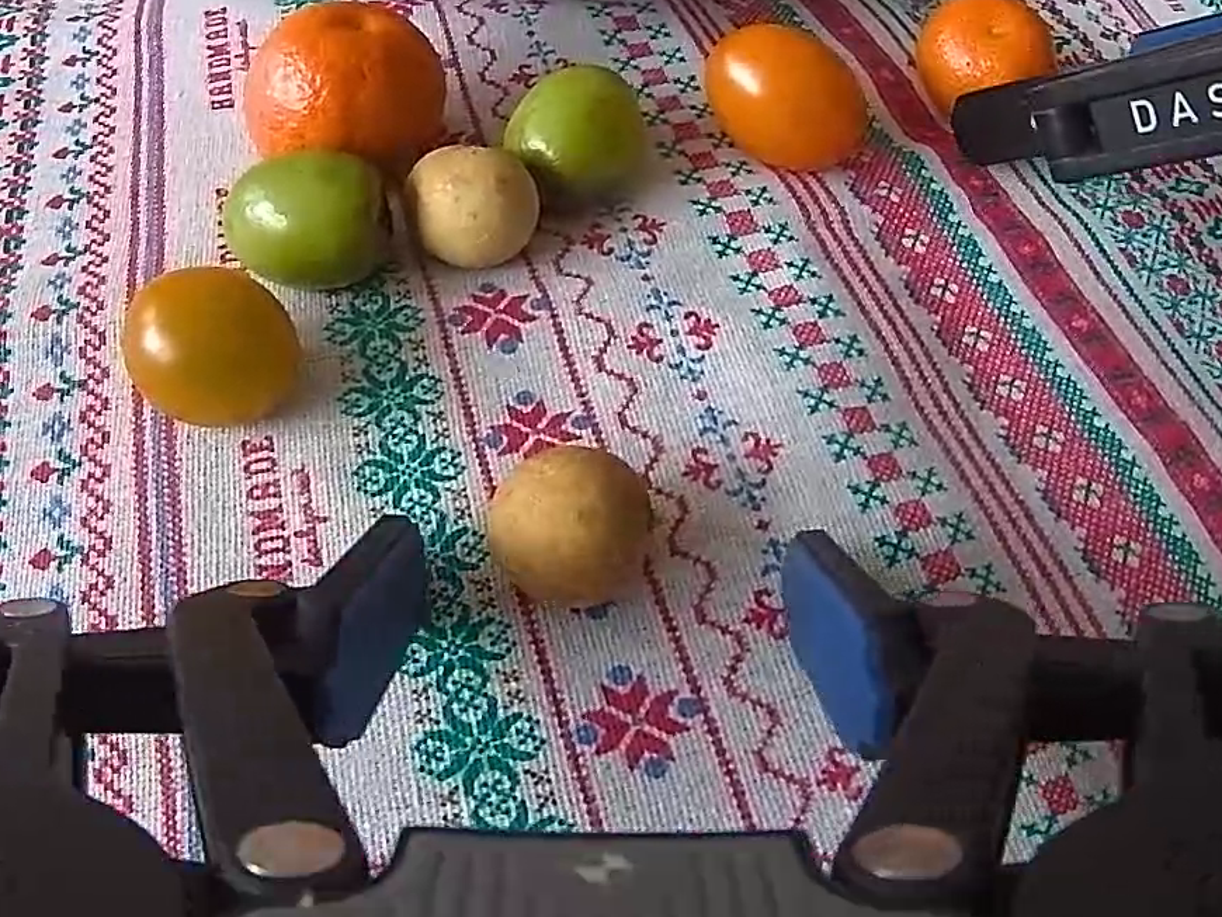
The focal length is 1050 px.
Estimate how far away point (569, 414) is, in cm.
18.7
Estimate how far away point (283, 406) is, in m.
0.182
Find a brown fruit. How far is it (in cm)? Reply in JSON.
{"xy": [572, 521], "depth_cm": 14.8}
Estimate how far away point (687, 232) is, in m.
0.219
